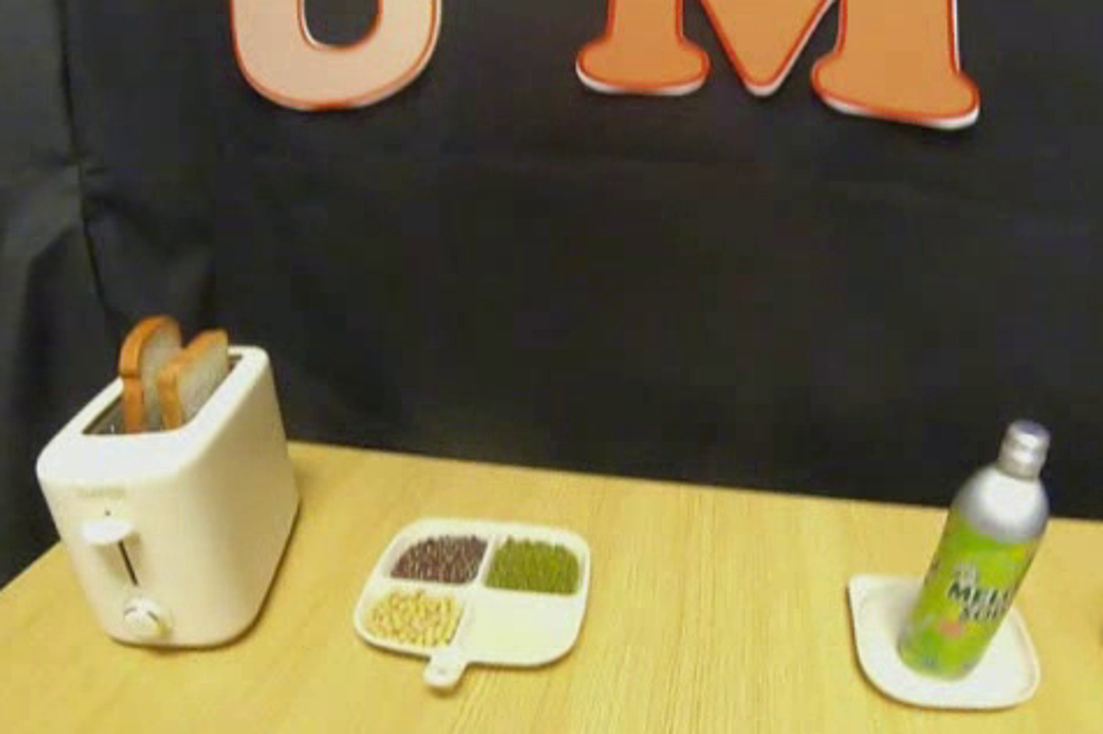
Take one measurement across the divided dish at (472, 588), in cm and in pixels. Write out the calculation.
Real size ≈ 16.2 cm
Edge pixels: (359, 597), (584, 614)
Apparent size = √((584 − 359)² + (614 − 597)²) = 226 px
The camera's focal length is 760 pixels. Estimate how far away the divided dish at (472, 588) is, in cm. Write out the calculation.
Depth = focal length × real size / apparent size = 760 × 16.2 / 226 = 54.5 cm
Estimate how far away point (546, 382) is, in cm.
78.4
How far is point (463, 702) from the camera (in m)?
0.46
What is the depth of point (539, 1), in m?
0.56
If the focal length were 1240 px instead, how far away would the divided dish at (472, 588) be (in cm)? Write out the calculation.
Depth = focal length × real size / apparent size = 1240 × 16.2 / 226 = 88.9 cm
